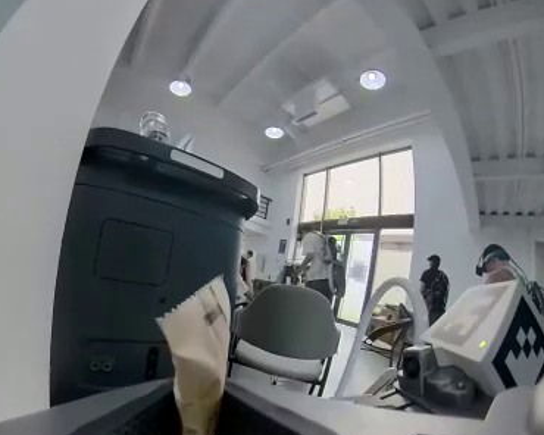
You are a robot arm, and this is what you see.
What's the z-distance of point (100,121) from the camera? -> It's about 453.9 centimeters away.
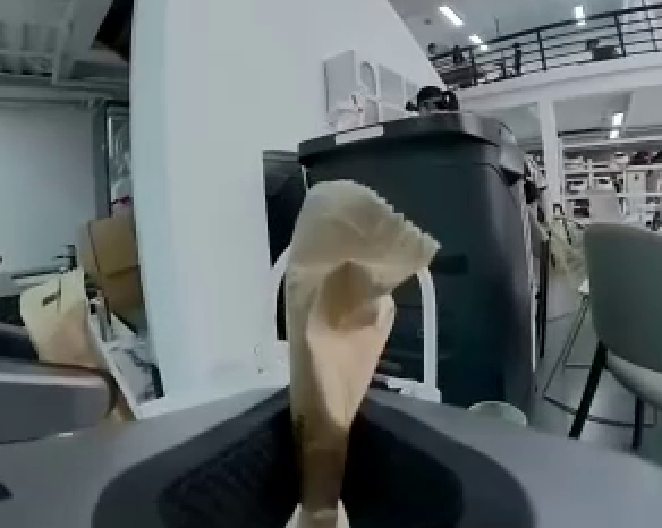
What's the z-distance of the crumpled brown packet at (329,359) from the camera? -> It's about 8.2 centimeters away.
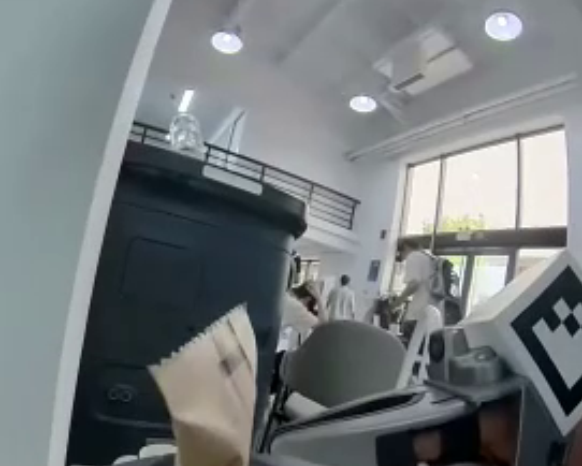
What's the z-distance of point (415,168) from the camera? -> It's about 700.1 centimeters away.
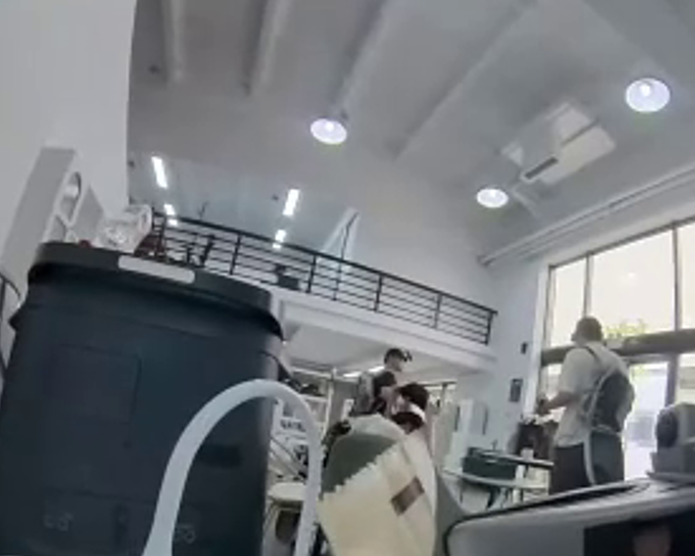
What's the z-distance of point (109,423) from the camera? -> It's about 57.9 centimeters away.
